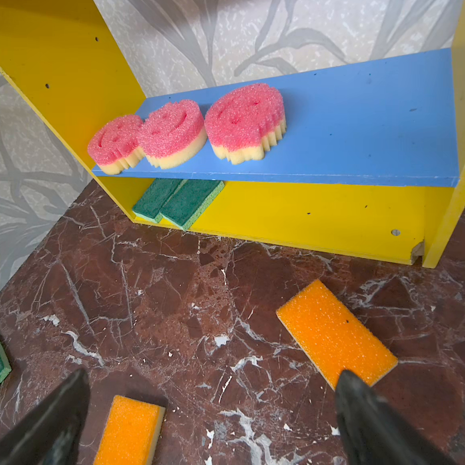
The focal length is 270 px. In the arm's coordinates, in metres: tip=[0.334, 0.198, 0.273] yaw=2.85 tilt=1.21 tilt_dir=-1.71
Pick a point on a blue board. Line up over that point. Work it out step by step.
Blue board: at (369, 115)
Where the gripper would land: (299, 443)
Gap right in the picture ≈ 0.154 m
Gap up in the picture ≈ 0.261 m
Picture right, in the arm's axes = (cos(yaw), sin(yaw)) = (cos(2.85), sin(2.85)) = (-0.958, 0.287)
Picture up, in the arm's axes = (-sin(yaw), cos(yaw)) = (-0.287, -0.958)
Move = gap right × picture right + gap up × picture up = 0.154 × (-0.958, 0.287) + 0.261 × (-0.287, -0.958) = (-0.222, -0.206) m
Target = tip + move = (0.334, 0.198) + (-0.222, -0.206) = (0.112, -0.008) m
Distance to move = √((-0.222)² + (-0.206)²) = 0.303 m
Already lined up (within 0.02 m)? 0.303 ≥ 0.02, so no
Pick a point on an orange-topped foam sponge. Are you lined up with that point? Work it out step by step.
Orange-topped foam sponge: at (337, 342)
Where the gripper would land: (299, 443)
Gap right in the picture ≈ 0.063 m
Gap up in the picture ≈ 0.082 m
Picture right, in the arm's axes = (cos(yaw), sin(yaw)) = (cos(2.85), sin(2.85)) = (-0.958, 0.287)
Picture up, in the arm's axes = (-sin(yaw), cos(yaw)) = (-0.287, -0.958)
Move = gap right × picture right + gap up × picture up = 0.063 × (-0.958, 0.287) + 0.082 × (-0.287, -0.958) = (-0.084, -0.060) m
Target = tip + move = (0.334, 0.198) + (-0.084, -0.060) = (0.250, 0.138) m
Distance to move = √((-0.084)² + (-0.060)²) = 0.103 m
Lined up (within 0.02 m)? 0.103 ≥ 0.02, so no
